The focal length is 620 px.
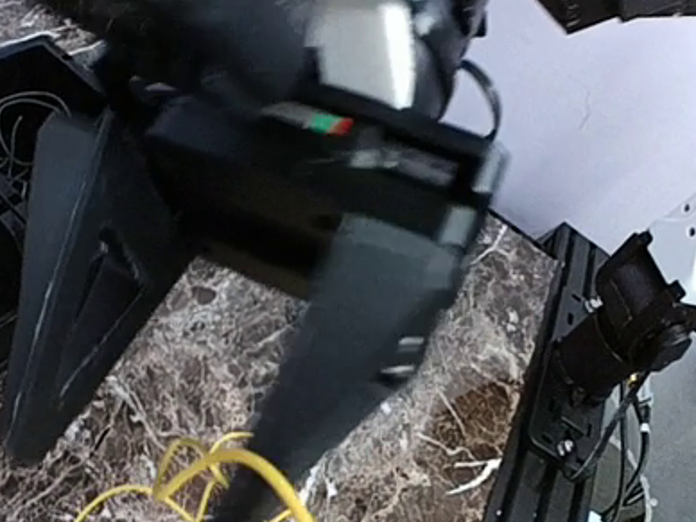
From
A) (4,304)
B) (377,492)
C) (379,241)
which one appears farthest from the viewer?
(377,492)

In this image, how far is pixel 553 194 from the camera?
66.0cm

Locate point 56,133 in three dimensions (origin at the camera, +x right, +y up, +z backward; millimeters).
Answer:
(-64, 28, -124)

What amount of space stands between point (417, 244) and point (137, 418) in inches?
10.76

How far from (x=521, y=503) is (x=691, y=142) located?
0.40 meters

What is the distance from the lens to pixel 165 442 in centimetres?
33.0

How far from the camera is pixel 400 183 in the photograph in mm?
119

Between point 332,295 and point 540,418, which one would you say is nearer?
point 332,295

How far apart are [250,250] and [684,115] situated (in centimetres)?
55.3

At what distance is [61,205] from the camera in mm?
119

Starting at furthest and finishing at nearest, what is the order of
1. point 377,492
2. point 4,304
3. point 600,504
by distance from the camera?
point 600,504, point 377,492, point 4,304

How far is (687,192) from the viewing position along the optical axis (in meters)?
0.59

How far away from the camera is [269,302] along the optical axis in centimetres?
42.8

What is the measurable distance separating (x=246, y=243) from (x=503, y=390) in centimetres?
35.9

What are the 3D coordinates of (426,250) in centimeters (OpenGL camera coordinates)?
(1.4, 0.2, -11.2)

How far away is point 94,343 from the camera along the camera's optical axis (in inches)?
5.28

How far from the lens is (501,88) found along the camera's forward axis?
0.61m

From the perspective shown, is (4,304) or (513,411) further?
(513,411)

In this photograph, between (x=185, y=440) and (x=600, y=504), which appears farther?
(x=600, y=504)

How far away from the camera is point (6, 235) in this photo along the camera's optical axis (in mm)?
285

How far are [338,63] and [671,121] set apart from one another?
556mm

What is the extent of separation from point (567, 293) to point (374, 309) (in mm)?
508

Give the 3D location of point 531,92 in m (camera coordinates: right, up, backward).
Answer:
(0.191, 0.173, -0.603)
